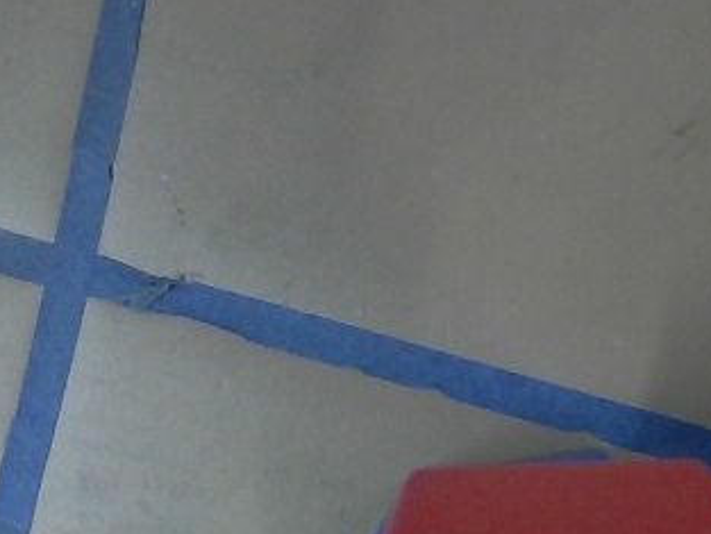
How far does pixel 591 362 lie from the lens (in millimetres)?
232

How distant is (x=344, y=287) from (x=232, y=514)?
5.9cm

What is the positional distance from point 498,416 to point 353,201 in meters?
0.058

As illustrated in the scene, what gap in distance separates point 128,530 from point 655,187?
14.4cm

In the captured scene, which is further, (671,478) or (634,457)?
(634,457)

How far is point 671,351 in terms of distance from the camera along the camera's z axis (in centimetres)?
22.9

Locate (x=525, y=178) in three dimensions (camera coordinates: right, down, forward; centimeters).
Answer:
(3.7, -2.0, 23.3)

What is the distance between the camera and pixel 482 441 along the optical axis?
9.30 inches

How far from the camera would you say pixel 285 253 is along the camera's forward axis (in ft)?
0.794

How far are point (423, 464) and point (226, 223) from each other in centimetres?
7.0

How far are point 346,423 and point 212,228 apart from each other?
53mm

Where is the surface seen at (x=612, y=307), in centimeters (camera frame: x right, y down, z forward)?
(5.7, 0.9, 23.1)

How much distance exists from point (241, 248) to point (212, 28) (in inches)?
1.89

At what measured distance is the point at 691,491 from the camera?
0.151 meters

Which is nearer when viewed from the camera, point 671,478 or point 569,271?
point 671,478

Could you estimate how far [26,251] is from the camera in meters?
0.251

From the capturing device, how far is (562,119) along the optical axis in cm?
23.2

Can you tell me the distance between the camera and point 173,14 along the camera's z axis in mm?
244

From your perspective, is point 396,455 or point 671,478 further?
point 396,455

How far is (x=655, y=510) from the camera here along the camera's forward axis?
5.54 inches

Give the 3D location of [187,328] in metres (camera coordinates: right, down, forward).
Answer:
(-0.038, 0.014, 0.246)
